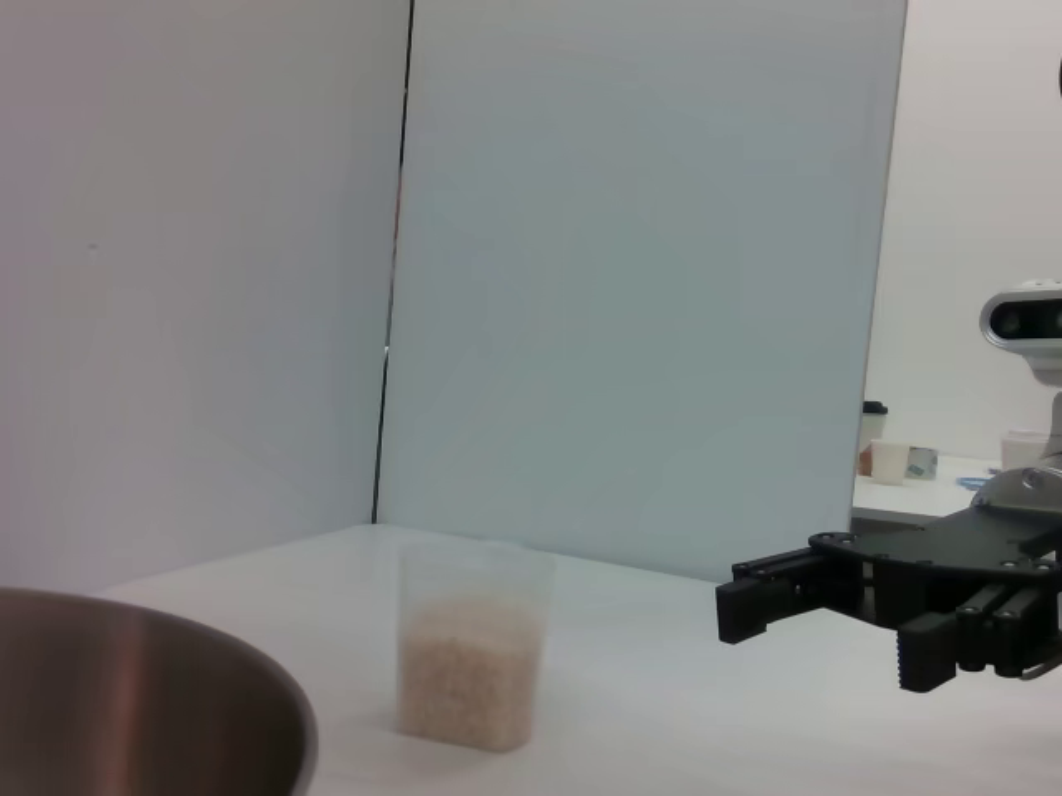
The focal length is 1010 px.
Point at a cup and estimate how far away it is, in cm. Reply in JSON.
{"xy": [473, 601], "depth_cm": 42.2}
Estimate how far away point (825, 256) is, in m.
0.751
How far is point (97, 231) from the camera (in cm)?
59.6
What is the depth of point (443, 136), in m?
0.870
